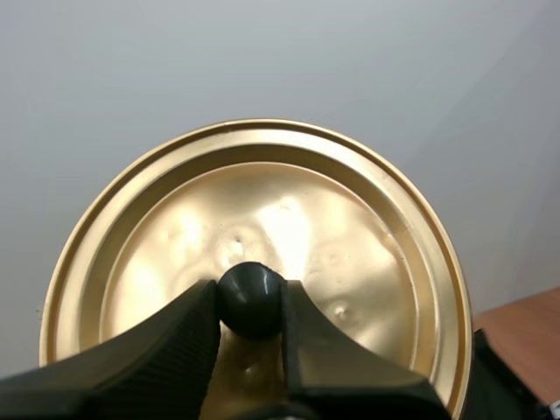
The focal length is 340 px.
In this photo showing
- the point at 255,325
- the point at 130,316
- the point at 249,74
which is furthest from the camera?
the point at 249,74

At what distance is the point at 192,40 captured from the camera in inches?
14.09

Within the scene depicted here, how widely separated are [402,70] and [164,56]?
11.48 inches

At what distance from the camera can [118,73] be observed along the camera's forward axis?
0.351 metres

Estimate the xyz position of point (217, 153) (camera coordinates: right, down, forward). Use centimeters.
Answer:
(-3.3, -2.7, 16.4)

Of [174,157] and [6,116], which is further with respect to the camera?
[6,116]

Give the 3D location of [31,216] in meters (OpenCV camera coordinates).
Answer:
(-0.290, 0.008, 0.382)

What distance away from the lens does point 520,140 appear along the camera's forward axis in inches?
20.87

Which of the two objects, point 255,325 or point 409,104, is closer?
point 255,325

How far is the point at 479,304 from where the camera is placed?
0.637 metres

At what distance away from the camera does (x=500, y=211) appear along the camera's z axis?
577 millimetres

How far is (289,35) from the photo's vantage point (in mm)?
383

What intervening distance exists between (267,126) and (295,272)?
0.071 meters

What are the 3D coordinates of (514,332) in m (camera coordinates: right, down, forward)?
(0.395, 0.213, 0.584)

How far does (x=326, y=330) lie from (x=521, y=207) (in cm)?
64.4

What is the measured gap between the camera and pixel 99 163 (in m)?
0.381

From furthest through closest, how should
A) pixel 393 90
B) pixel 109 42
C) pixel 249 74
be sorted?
pixel 393 90, pixel 249 74, pixel 109 42

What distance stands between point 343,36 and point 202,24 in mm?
162

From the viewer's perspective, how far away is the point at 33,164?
0.363 m

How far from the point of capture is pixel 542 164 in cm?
56.1

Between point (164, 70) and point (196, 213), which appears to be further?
point (164, 70)

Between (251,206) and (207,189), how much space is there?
0.023 meters

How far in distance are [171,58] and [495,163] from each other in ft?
1.627
